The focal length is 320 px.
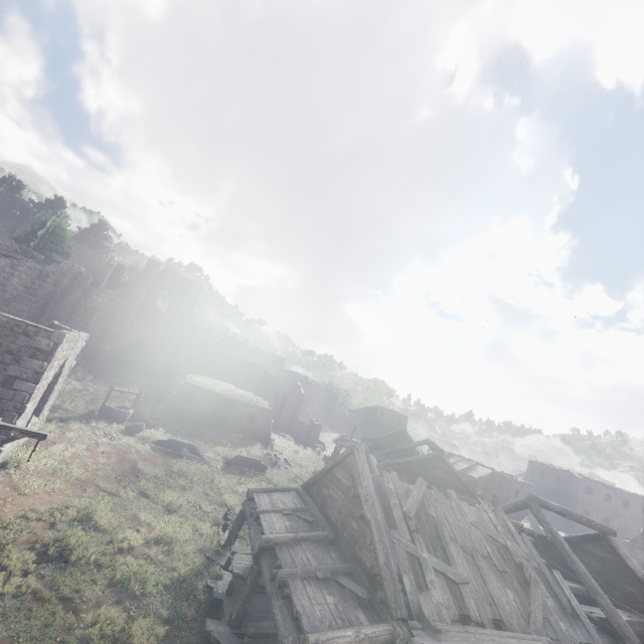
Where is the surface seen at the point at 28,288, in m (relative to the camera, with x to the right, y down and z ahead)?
(-24.54, -2.82, 26.94)

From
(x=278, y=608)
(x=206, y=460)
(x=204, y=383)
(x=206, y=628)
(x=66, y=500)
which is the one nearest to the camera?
(x=278, y=608)

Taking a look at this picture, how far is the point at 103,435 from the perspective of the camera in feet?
63.6

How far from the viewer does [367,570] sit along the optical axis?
30.5ft

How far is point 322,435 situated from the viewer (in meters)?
64.2

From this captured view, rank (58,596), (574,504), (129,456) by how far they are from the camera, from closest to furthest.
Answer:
(58,596)
(129,456)
(574,504)

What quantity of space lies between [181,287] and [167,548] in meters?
26.6

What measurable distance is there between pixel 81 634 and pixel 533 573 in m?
13.9

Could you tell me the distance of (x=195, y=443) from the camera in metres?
23.3

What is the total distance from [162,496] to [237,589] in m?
6.51

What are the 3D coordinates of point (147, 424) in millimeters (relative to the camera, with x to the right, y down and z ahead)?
(-12403, 7256, 22875)

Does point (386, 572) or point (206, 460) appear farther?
point (206, 460)

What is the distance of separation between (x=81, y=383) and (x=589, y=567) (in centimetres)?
3312

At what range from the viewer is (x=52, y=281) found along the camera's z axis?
28.6 meters

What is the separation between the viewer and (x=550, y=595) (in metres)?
10.7

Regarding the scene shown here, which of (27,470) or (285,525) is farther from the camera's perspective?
(27,470)

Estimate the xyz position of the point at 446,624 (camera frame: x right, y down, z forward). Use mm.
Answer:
(3196, 7777, 8281)

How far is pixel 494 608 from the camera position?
30.7 feet

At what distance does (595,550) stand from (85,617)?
21334mm

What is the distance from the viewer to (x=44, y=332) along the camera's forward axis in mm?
12906

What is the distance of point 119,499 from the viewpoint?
573 inches

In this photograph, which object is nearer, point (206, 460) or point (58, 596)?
point (58, 596)

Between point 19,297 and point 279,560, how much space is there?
99.6ft
